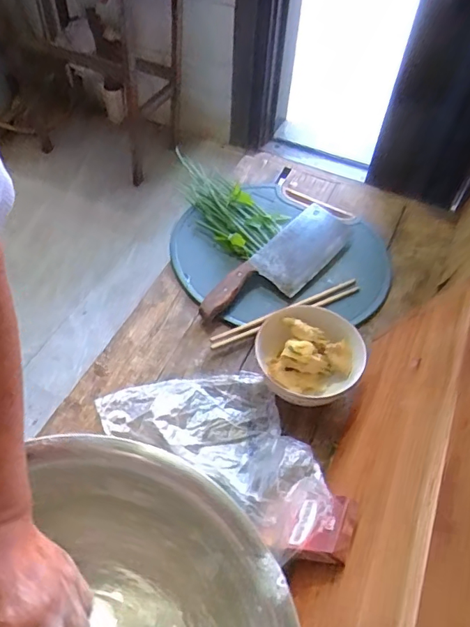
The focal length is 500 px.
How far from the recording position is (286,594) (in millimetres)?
404

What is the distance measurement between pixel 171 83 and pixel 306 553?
4.745ft

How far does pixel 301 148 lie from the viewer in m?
1.994

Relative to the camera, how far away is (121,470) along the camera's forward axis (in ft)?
1.613

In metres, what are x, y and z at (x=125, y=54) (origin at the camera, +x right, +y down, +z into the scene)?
(-0.360, -0.854, 1.653)

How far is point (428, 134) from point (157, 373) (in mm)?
807

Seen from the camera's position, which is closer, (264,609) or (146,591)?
(264,609)

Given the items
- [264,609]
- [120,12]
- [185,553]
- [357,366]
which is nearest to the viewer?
[264,609]

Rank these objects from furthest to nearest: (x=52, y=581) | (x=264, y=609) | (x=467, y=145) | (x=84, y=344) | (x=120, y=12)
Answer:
(x=120, y=12)
(x=84, y=344)
(x=467, y=145)
(x=264, y=609)
(x=52, y=581)

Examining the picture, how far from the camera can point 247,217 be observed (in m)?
0.826

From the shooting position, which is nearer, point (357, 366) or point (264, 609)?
point (264, 609)

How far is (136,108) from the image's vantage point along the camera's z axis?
1.738 m

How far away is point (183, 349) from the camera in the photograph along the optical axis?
0.705m

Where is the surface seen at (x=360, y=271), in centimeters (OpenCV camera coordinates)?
(20.2, -6.7, 80.4)

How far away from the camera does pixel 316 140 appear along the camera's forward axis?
247.6cm

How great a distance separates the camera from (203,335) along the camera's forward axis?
0.719 metres

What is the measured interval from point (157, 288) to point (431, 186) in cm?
82.8

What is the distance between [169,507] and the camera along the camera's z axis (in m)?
0.505

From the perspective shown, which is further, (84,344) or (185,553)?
(84,344)

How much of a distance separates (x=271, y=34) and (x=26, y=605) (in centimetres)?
165.4

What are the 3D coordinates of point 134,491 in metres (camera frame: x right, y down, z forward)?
(-0.101, 0.180, 0.508)

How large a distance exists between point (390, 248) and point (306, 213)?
156 mm

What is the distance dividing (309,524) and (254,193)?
0.604 meters
